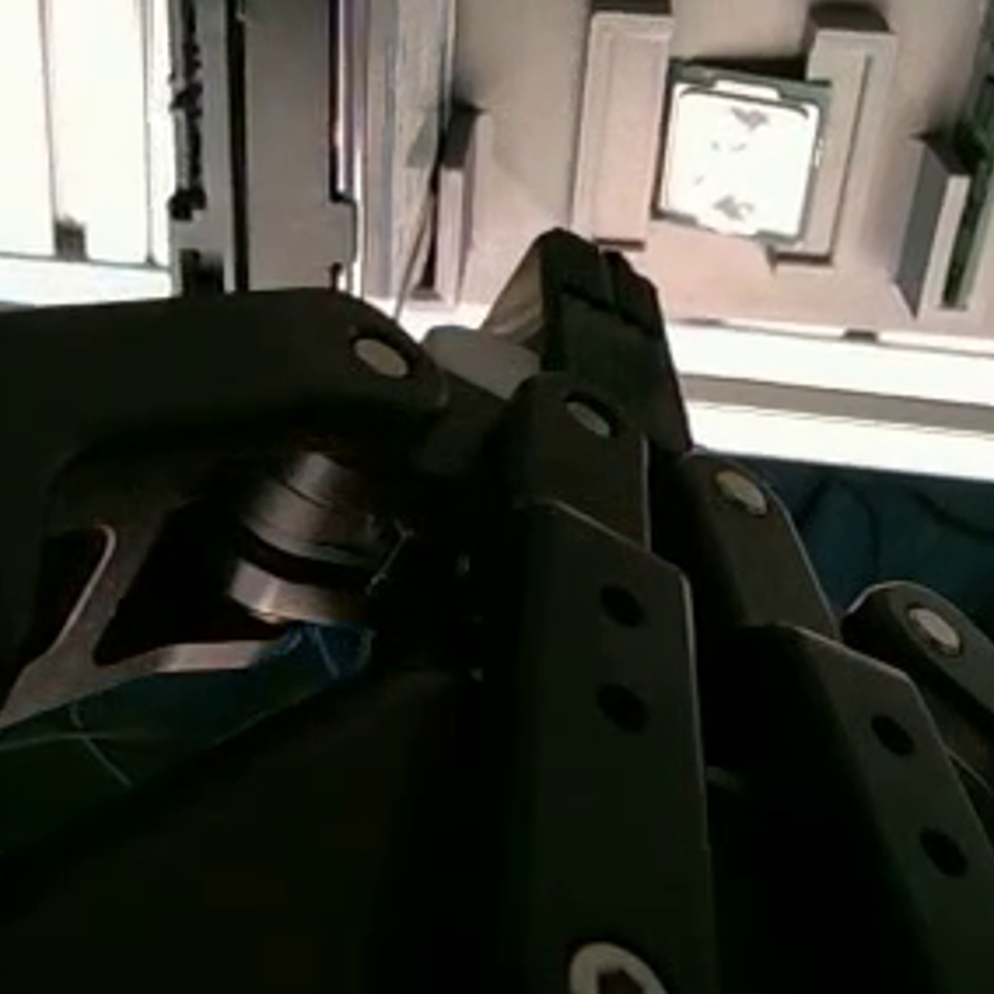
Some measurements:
1. Determine the physical width of the processor chip at x=743, y=134. Round it.
0.03 meters
2. How far away from the viewer does the processor chip at x=743, y=134 sit?
[a] 0.30 meters
[b] 0.11 meters
[c] 0.18 meters
[d] 0.51 meters
[a]
